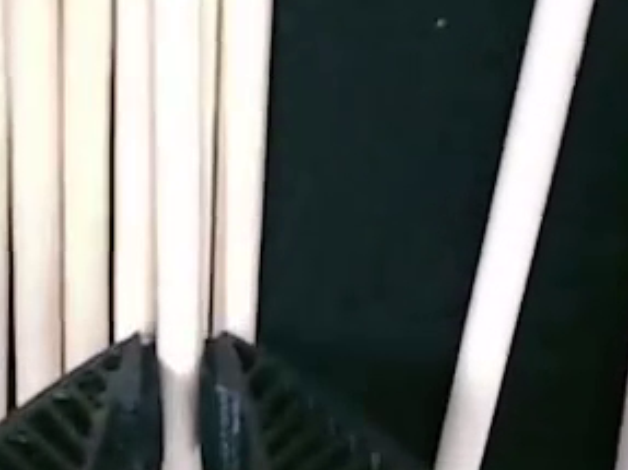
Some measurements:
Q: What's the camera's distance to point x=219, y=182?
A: Roughly 12 cm.
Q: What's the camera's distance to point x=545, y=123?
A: Roughly 12 cm.
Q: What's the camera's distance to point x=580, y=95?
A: Roughly 12 cm.
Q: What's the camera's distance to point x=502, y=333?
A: Roughly 13 cm.
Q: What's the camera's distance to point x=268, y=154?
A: Roughly 12 cm.
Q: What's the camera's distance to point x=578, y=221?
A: Roughly 12 cm.
